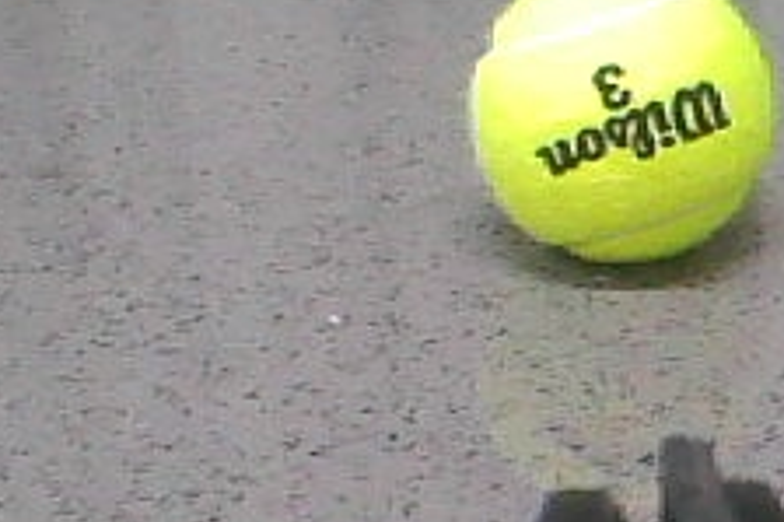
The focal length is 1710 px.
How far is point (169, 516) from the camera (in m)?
0.304
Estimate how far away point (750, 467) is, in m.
0.320
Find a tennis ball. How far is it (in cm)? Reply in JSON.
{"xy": [621, 92], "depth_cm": 36.9}
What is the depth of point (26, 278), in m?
0.400
